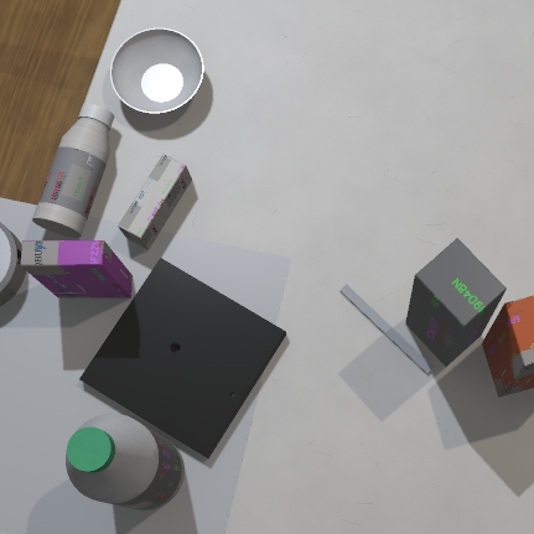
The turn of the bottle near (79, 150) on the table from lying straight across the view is 74 deg.
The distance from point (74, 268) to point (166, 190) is 12.4 centimetres.
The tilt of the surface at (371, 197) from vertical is 90 deg.
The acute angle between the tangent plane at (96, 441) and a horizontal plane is 0 deg.
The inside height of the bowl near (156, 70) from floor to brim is 2.6 centimetres.
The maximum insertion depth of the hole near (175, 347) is 0.9 centimetres.
